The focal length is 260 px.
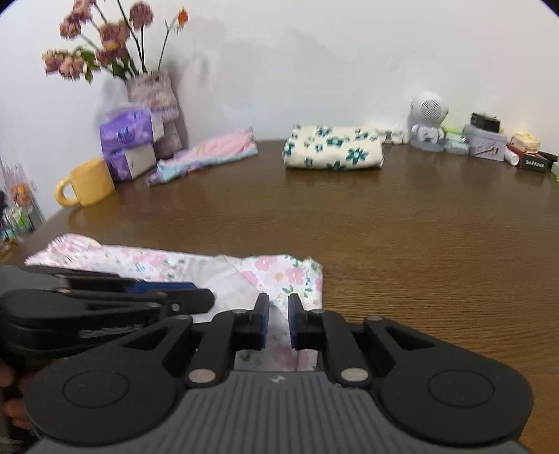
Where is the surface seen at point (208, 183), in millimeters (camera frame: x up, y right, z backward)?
(91, -122, -431)

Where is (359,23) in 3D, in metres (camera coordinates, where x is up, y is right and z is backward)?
(0.483, 0.181, -0.423)

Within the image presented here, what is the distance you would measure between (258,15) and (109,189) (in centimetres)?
53.6

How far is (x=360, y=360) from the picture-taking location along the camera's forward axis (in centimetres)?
6.2

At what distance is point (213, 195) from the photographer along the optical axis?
0.388 metres

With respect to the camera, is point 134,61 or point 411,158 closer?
point 411,158

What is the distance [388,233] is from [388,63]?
0.464 metres

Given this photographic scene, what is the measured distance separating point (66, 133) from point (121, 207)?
0.856m

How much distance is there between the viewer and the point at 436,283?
19.5cm

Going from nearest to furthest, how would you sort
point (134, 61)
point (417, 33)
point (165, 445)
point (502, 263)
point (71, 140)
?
point (165, 445), point (502, 263), point (417, 33), point (134, 61), point (71, 140)

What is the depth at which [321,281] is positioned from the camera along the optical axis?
8.22 inches

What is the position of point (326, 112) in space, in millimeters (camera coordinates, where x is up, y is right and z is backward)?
(300, 113, -575)

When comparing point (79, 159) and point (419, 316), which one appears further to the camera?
point (79, 159)

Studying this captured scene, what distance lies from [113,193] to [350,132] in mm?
499

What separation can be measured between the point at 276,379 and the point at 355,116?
62.7cm

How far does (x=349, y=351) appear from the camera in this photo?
0.067 meters

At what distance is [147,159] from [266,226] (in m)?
0.438

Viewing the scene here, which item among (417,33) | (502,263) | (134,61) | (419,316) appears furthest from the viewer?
(134,61)

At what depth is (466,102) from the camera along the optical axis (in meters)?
0.451

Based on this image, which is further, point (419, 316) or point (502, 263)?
point (502, 263)

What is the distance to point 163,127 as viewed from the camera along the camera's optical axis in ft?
1.931

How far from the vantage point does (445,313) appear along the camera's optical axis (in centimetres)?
16.8

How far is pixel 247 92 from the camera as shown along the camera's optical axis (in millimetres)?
588
